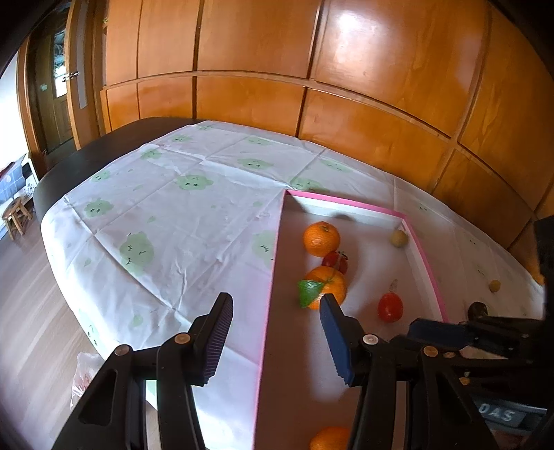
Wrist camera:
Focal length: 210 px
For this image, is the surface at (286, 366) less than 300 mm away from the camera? Yes.
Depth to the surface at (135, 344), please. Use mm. 140 mm.
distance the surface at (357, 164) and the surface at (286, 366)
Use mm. 440 mm.
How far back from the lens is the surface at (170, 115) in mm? 622 mm.
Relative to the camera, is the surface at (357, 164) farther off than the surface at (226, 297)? Yes.
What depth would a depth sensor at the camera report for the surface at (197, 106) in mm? 564 mm.
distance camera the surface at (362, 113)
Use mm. 400 mm.
